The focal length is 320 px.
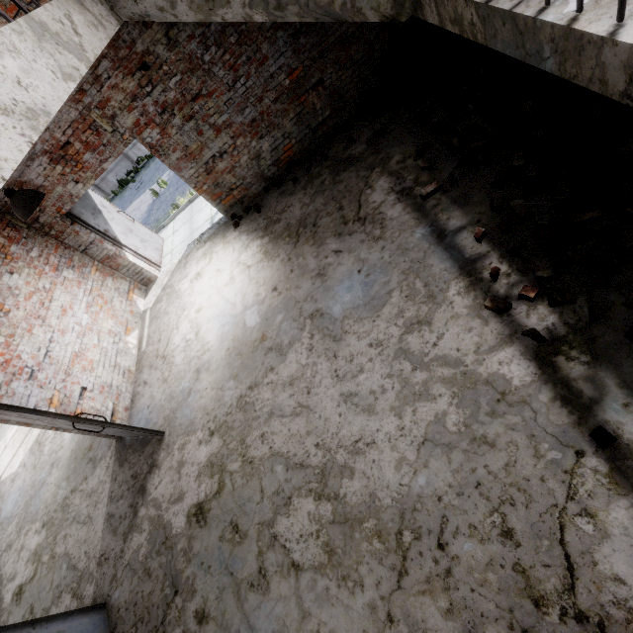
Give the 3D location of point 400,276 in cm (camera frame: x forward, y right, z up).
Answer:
(394, 104, 50)

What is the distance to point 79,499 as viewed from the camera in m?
5.68

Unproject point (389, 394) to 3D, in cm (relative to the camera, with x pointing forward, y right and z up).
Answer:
(337, 77, -83)

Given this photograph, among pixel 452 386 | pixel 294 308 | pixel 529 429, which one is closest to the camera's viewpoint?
pixel 529 429

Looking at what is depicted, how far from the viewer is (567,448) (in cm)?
242

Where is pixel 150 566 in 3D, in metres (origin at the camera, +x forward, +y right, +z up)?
(4.14, -2.17, -3.27)

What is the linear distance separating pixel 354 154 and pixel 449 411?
459 centimetres

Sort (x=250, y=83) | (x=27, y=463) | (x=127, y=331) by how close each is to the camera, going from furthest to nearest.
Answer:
(x=27, y=463), (x=127, y=331), (x=250, y=83)

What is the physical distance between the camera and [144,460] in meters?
5.14

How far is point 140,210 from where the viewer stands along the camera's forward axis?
15391 millimetres

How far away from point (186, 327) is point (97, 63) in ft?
14.2

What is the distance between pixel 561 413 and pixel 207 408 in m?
4.35

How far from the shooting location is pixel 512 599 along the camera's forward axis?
7.34 feet

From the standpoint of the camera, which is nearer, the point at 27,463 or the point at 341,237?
the point at 341,237

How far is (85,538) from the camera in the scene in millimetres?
5121

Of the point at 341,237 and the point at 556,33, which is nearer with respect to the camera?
the point at 556,33

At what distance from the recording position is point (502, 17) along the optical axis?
2.28 meters

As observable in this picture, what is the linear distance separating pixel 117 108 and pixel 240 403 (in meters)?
5.20

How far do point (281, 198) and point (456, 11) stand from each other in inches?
159

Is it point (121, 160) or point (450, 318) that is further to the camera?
point (121, 160)

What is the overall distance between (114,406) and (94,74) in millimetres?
5446

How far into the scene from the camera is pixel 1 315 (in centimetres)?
509

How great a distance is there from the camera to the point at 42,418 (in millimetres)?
4184
